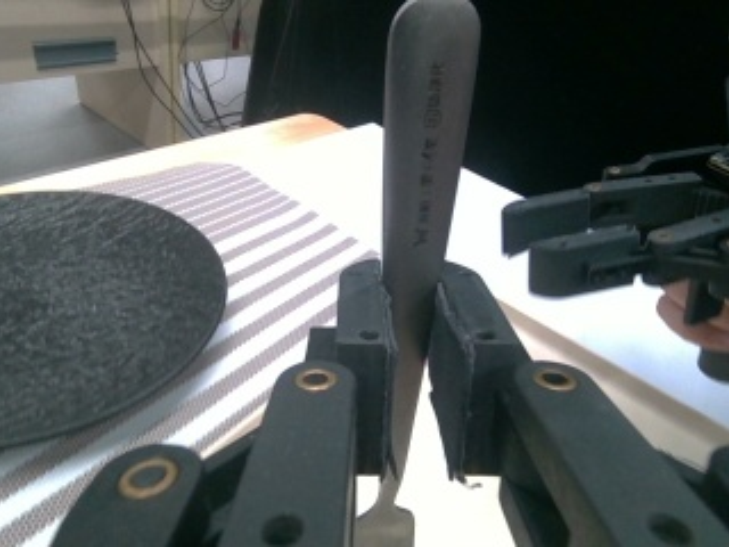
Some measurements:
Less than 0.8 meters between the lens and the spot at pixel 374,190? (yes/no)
Yes
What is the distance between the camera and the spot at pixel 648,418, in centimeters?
31.8 centimeters
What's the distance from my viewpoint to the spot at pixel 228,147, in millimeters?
548 millimeters
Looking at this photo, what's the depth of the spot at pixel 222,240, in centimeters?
38.0 centimeters
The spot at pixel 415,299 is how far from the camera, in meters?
0.085 meters
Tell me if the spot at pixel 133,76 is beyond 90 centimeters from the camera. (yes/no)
Yes
